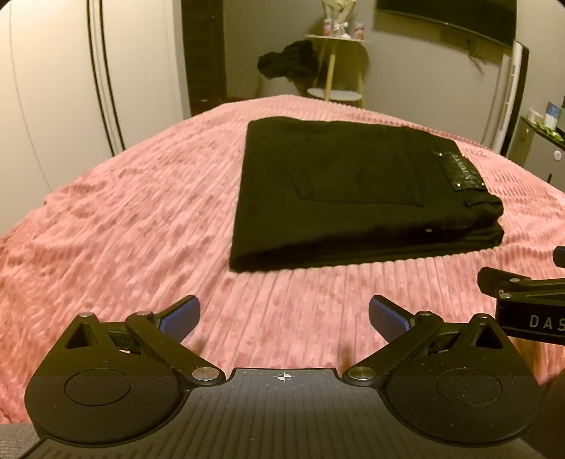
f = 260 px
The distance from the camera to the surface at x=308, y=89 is 1645 mm.
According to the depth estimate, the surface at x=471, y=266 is 248 mm from the camera.
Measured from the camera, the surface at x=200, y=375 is 61 mm away.
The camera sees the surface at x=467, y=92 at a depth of 1290 mm.
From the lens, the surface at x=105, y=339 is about 66 mm away.
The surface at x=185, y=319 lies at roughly 115 mm from the camera.
